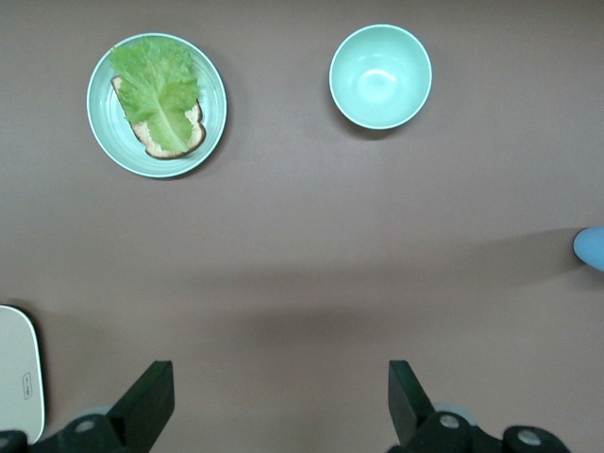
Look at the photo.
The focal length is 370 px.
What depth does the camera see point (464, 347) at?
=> roughly 0.576 meters
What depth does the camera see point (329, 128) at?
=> roughly 0.545 meters
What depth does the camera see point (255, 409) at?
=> roughly 0.591 meters
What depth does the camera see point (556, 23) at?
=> roughly 0.525 meters
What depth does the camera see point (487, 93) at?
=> roughly 0.536 meters
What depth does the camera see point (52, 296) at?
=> roughly 0.577 meters
